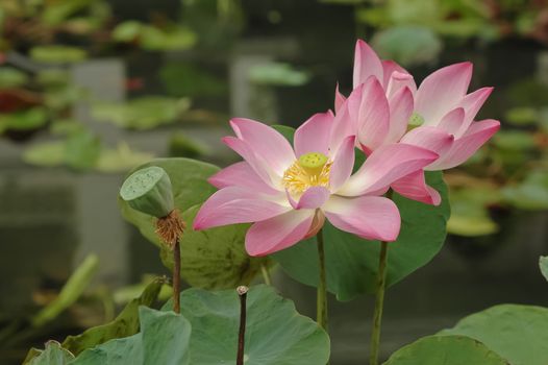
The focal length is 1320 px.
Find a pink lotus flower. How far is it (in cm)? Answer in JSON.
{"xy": [306, 185], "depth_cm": 127.6}
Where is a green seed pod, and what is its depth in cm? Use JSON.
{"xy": [149, 192], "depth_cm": 111.4}
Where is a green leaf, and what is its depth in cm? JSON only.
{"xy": [365, 253], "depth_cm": 141.6}
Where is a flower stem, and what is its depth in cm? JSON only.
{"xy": [321, 285], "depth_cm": 130.4}
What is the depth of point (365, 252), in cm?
141.6
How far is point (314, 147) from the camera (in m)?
1.30
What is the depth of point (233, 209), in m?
1.18
